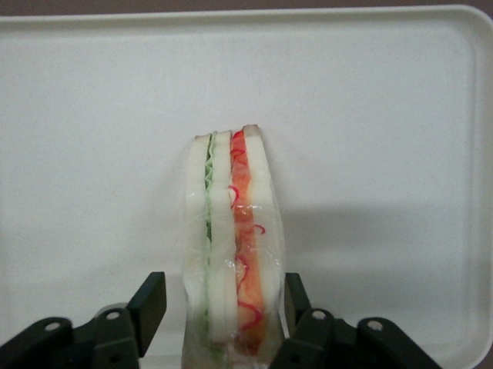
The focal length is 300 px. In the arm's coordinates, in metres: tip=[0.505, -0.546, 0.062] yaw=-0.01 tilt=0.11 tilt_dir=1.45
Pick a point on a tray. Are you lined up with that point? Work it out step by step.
Tray: pixel (385, 116)
Spot straight below the gripper: (226, 283)
Offset right in the picture ≈ 0.113 m
Offset up in the picture ≈ 0.101 m
Picture right, in the arm's axes = (cos(yaw), sin(yaw)) = (cos(-0.01), sin(-0.01)) = (1.000, -0.010)
Picture up, in the arm's axes = (-sin(yaw), cos(yaw)) = (0.010, 1.000)
Move = offset right × picture right + offset up × picture up = 0.113 × (1.000, -0.010) + 0.101 × (0.010, 1.000) = (0.114, 0.100) m
New position = tip + move = (0.505, -0.546) + (0.114, 0.100) = (0.619, -0.446) m
Length of the move = √(0.114² + 0.100²) = 0.152 m
Lined up (within 0.02 m)? 0.152 ≥ 0.02, so no
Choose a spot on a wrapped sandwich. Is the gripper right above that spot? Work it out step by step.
Wrapped sandwich: pixel (231, 246)
Spot straight below the gripper: (226, 283)
Offset right in the picture ≈ 0.004 m
Offset up in the picture ≈ 0.025 m
Picture right, in the arm's axes = (cos(yaw), sin(yaw)) = (cos(-0.01), sin(-0.01)) = (1.000, -0.010)
Picture up, in the arm's axes = (-sin(yaw), cos(yaw)) = (0.010, 1.000)
Move = offset right × picture right + offset up × picture up = 0.004 × (1.000, -0.010) + 0.025 × (0.010, 1.000) = (0.004, 0.025) m
New position = tip + move = (0.505, -0.546) + (0.004, 0.025) = (0.509, -0.521) m
Length of the move = √(0.004² + 0.025²) = 0.025 m
Lined up (within 0.02 m)? 0.025 ≥ 0.02, so no
